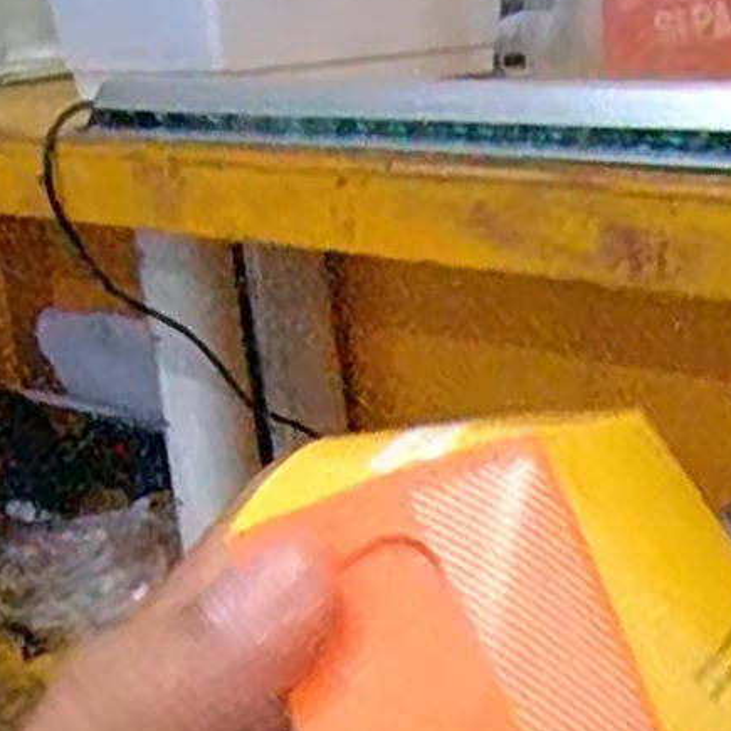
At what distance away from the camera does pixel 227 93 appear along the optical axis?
65.7 cm

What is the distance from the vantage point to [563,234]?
0.425 metres

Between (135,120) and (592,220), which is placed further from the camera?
(135,120)

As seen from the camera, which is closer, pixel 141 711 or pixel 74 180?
pixel 141 711

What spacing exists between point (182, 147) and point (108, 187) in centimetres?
5.6

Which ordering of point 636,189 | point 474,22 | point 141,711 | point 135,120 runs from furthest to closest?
point 474,22 → point 135,120 → point 636,189 → point 141,711

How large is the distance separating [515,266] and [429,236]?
3.6 centimetres

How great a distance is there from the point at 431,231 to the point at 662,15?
0.319m

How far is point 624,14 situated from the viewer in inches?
28.60

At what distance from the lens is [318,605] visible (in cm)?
16.9

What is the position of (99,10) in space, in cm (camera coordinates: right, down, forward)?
(-14.8, -19.8, 71.3)

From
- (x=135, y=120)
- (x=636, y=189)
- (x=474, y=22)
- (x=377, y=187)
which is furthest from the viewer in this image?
(x=474, y=22)

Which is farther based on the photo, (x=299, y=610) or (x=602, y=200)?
(x=602, y=200)

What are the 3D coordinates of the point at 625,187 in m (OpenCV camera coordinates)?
(0.083, -0.057, 0.405)

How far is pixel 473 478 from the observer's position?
17.7 centimetres

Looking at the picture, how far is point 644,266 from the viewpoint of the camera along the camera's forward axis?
40.7 cm

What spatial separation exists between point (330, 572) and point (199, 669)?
0.022 m

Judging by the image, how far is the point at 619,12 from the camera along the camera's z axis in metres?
0.729

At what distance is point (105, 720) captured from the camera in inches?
6.24

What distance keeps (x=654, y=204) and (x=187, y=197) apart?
0.747 feet

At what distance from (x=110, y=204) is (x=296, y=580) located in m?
0.433

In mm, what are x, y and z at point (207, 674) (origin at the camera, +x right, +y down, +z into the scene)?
(-19, 38, 160)

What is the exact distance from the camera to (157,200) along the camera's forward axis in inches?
21.96
